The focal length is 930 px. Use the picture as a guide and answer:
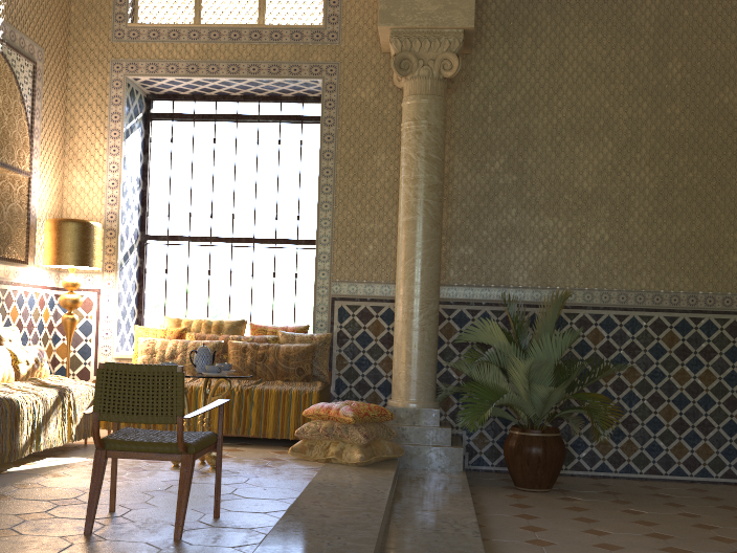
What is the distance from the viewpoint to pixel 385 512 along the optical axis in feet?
25.8

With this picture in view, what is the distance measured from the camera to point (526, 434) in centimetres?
1106

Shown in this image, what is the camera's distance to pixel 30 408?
9.17 metres

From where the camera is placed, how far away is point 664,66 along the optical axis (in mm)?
12729

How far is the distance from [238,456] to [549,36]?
703cm

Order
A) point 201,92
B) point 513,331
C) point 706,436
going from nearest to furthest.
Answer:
point 513,331 < point 706,436 < point 201,92

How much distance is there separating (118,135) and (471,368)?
237 inches

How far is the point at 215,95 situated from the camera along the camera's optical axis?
1411 cm

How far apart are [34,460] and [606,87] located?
28.5 feet

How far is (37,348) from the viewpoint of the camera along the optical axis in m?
10.8

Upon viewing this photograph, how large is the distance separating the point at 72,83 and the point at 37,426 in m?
5.90

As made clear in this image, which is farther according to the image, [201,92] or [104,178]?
[201,92]

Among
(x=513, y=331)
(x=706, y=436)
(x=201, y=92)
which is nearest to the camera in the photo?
(x=513, y=331)

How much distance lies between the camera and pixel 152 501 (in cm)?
765

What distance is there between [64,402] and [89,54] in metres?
5.65

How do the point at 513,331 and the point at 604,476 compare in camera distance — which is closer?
the point at 513,331

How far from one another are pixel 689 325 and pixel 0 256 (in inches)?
357

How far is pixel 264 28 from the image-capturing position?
43.1 feet

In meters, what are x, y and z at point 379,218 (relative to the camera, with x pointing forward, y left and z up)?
(12.86, -0.15, 0.80)

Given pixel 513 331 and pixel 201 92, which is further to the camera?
pixel 201 92

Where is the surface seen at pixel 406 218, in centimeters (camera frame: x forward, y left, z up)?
(1197, -49, 74)

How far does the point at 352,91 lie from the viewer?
1300 cm

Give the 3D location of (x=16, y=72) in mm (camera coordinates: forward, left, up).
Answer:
(11681, 4427, 2554)
